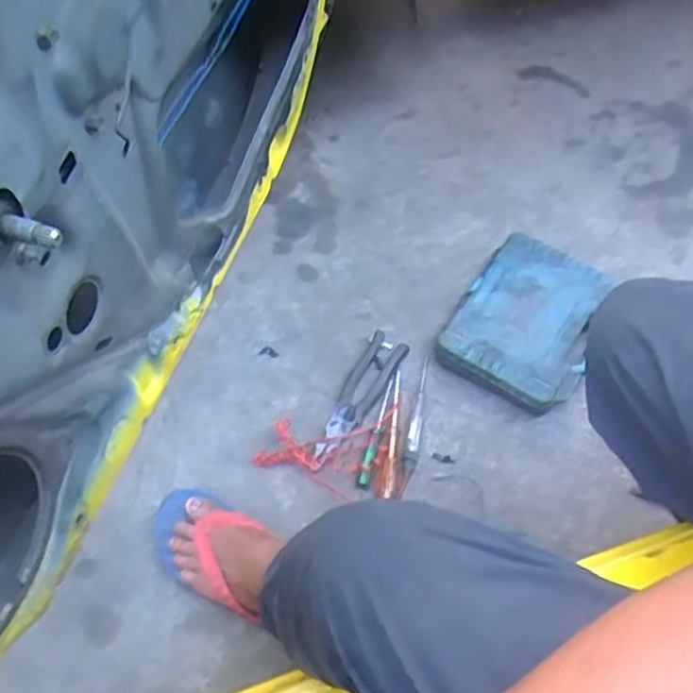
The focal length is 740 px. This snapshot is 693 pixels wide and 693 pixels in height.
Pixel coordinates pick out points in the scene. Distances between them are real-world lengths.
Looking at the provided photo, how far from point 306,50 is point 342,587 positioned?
57.1 cm

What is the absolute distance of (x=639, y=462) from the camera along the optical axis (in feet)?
1.986

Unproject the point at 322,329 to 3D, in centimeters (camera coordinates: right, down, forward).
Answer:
(-3.5, -2.4, 107.5)

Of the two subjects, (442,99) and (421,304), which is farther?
(442,99)

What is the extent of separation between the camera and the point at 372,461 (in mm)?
925

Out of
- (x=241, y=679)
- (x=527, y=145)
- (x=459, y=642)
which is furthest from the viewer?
(x=527, y=145)

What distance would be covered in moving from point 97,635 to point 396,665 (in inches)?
23.60

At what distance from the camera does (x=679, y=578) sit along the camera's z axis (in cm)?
26.8

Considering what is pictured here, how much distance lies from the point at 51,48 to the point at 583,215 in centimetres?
93.9

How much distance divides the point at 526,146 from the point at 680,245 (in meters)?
0.298

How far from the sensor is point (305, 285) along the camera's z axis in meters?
1.099

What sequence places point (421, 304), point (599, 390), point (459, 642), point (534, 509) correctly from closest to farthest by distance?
point (459, 642)
point (599, 390)
point (534, 509)
point (421, 304)

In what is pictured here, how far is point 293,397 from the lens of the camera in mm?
1007

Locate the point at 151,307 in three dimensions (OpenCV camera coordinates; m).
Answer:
(-0.165, -0.033, 0.626)

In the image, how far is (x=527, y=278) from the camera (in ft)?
3.360

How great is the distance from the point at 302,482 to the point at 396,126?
0.669 metres

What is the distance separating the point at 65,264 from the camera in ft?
1.630

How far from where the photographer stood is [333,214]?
1164 mm

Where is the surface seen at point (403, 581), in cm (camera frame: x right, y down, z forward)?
(3.0, 12.1, 38.2)

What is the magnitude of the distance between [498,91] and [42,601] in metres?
1.107

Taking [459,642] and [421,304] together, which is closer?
[459,642]

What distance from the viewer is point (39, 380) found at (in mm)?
487

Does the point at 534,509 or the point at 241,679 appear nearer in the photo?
the point at 241,679
